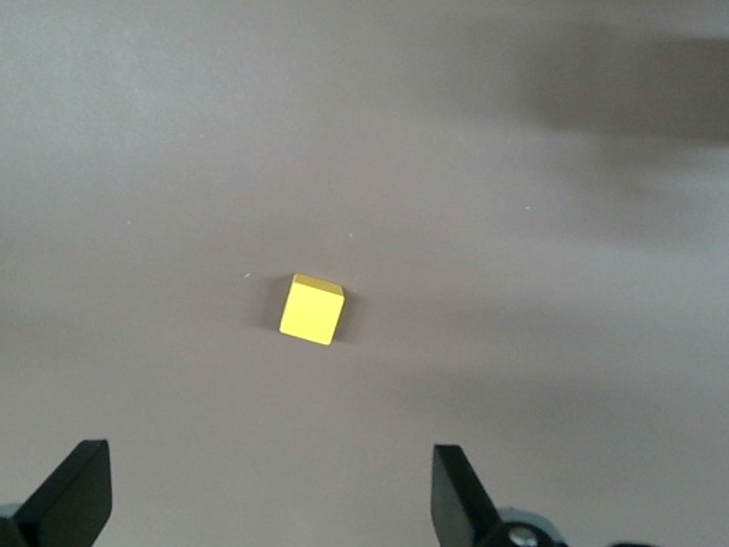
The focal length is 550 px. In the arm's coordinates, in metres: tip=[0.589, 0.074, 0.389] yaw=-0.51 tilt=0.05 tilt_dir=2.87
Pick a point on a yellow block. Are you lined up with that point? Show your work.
Yellow block: pixel (314, 305)
Where the gripper would land: (318, 267)
Gap right in the picture ~ -0.003 m
Gap up in the picture ~ -0.028 m
Picture right, in the arm's axes = (cos(yaw), sin(yaw)) = (cos(-0.51), sin(-0.51)) = (0.873, -0.488)
Picture up, in the arm's axes = (-sin(yaw), cos(yaw)) = (0.488, 0.873)
Move = gap right * picture right + gap up * picture up = -0.003 * (0.873, -0.488) + (-0.028) * (0.488, 0.873) = (-0.016, -0.023) m
New position = tip + move = (0.589, 0.074) + (-0.016, -0.023) = (0.573, 0.051) m
Length of the move = sqrt((-0.016)**2 + (-0.023)**2) = 0.028 m
Lined up (within 0.02 m)? 0.028 >= 0.02, so no
